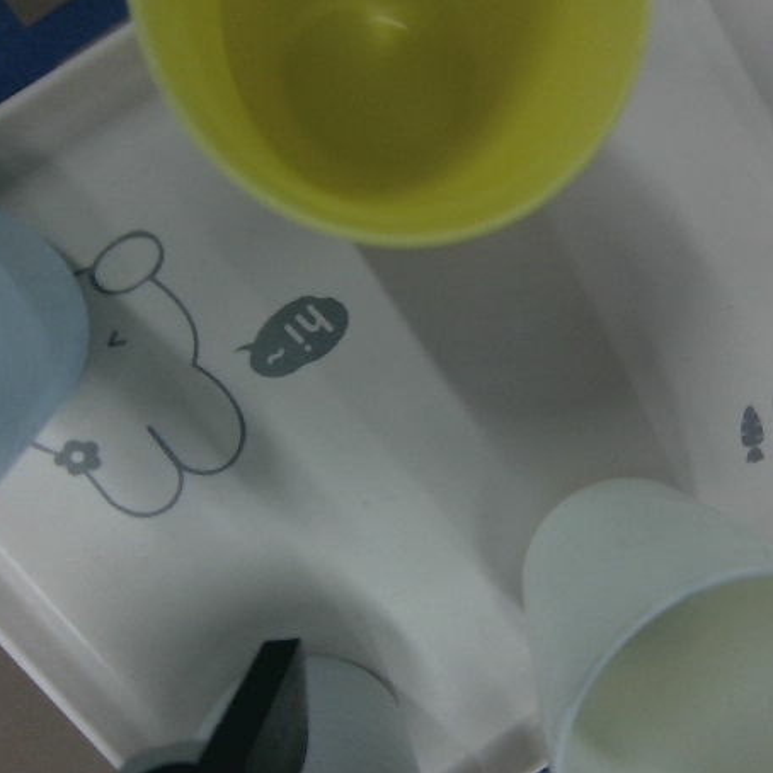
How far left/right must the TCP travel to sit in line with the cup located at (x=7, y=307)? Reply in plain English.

From here, 9.2 centimetres left.

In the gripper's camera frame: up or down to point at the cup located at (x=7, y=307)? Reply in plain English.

It's up.

